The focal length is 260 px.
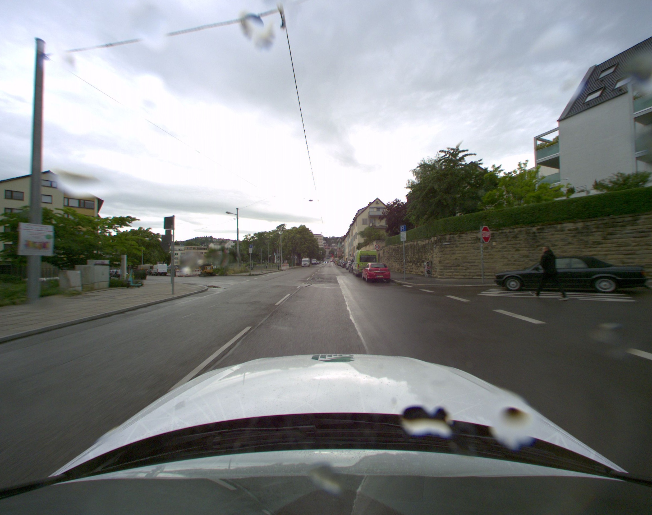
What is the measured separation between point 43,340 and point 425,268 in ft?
63.1

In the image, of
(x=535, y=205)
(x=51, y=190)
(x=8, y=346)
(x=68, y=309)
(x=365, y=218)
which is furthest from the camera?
(x=365, y=218)

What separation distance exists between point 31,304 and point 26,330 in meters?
5.25

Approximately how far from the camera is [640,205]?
11.5 meters

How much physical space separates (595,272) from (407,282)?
28.0 feet

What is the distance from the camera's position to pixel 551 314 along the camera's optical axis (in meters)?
6.05

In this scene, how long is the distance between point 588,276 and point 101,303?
1766 cm

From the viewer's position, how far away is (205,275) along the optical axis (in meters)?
35.5

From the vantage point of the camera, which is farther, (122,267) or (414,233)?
(414,233)

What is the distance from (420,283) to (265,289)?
9358mm

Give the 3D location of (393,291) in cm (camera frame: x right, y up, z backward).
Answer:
(307, -155, -1167)

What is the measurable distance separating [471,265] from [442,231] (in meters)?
3.07

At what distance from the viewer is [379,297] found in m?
9.98

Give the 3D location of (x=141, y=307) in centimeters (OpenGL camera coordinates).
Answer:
(-666, -177, -935)

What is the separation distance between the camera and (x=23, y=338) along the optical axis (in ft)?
18.8

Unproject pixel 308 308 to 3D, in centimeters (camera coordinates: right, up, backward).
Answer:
(-54, -159, -817)

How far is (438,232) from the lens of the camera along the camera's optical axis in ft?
61.0

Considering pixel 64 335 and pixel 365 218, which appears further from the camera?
pixel 365 218

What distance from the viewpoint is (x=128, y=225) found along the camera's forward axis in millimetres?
19781

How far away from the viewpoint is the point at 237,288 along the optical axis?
1523cm

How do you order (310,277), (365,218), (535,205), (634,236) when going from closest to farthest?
(634,236)
(535,205)
(310,277)
(365,218)

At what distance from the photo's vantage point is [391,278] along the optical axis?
62.5 feet

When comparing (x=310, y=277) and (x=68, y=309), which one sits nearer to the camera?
(x=68, y=309)
